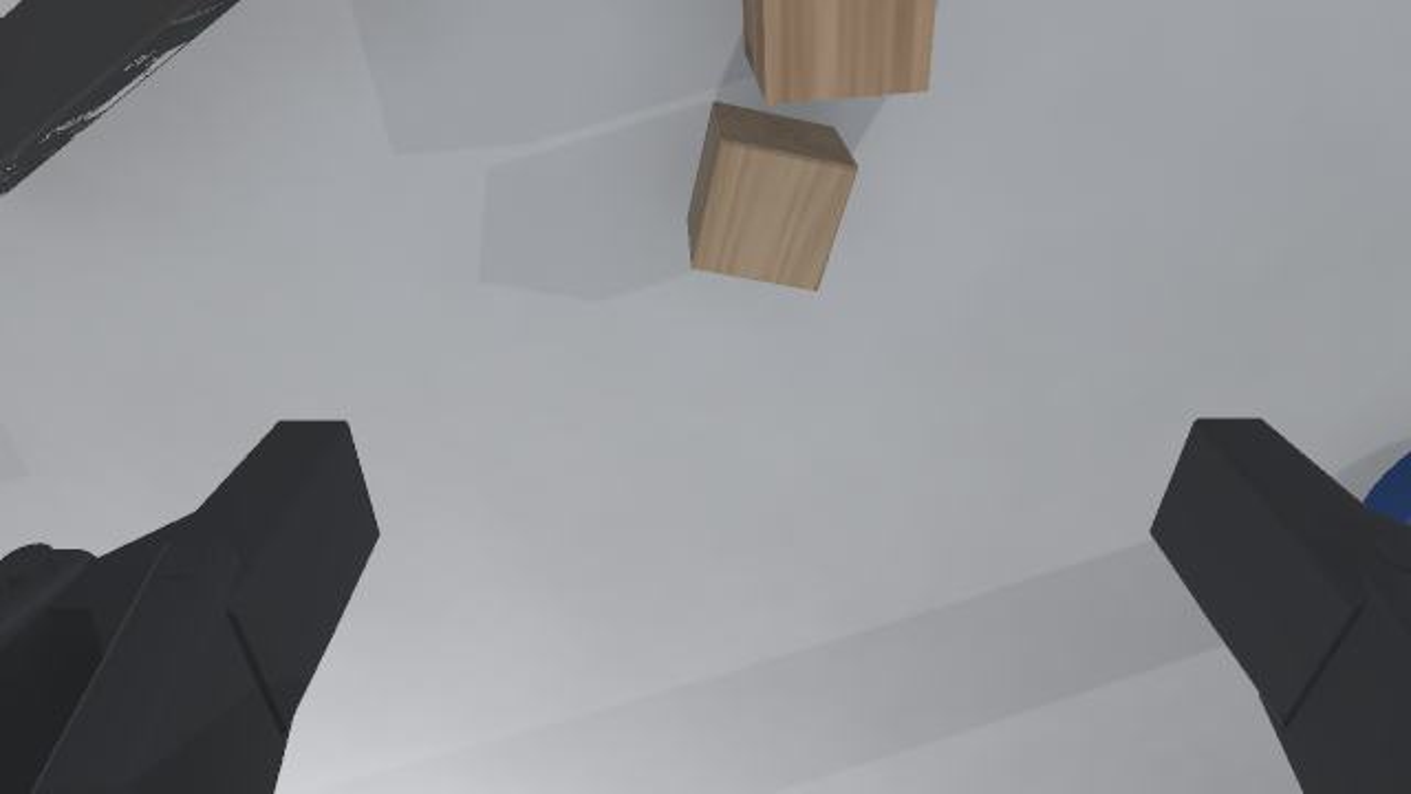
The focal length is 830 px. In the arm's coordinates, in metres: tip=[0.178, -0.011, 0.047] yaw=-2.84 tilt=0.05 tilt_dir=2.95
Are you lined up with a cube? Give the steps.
Cube: at (768, 197)
Where the gripper would land: (719, 203)
Offset right in the image ~ 0.012 m
Offset up in the image ~ 0.002 m
Image right, in the arm's axes = (cos(yaw), sin(yaw)) = (cos(-2.84), sin(-2.84)) = (-0.955, -0.297)
Image up, in the arm's axes = (-sin(yaw), cos(yaw)) = (0.297, -0.955)
Move = offset right * image right + offset up * image up = 0.012 * (-0.955, -0.297) + 0.002 * (0.297, -0.955) = (-0.011, -0.005) m
New position = tip + move = (0.178, -0.011) + (-0.011, -0.005) = (0.167, -0.016) m
Length of the move = sqrt((-0.011)**2 + (-0.005)**2) = 0.012 m
Lined up (within 0.02 m)? 0.012 < 0.02, so yes
